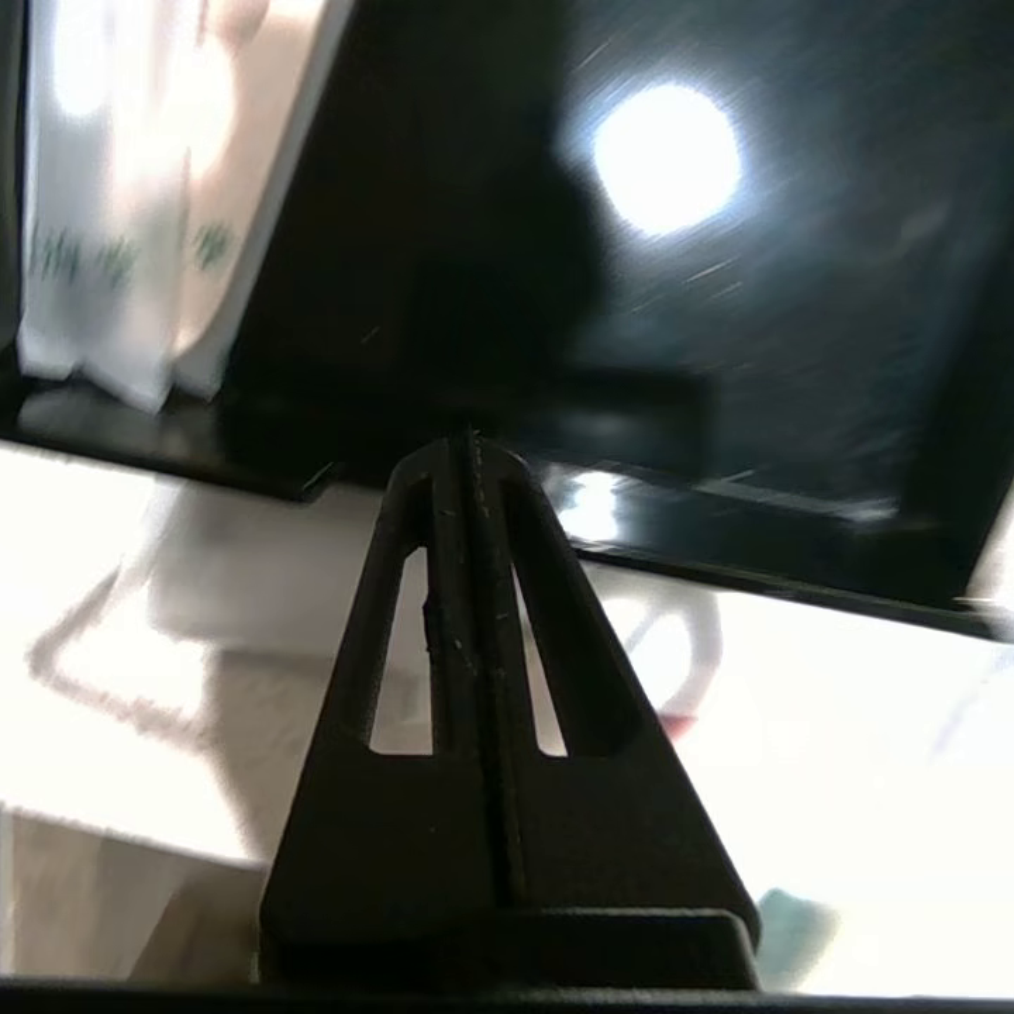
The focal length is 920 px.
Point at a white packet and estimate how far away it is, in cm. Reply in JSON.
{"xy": [110, 47], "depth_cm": 19.2}
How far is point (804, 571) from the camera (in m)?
0.184
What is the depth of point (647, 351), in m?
0.195
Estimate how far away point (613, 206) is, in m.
0.187
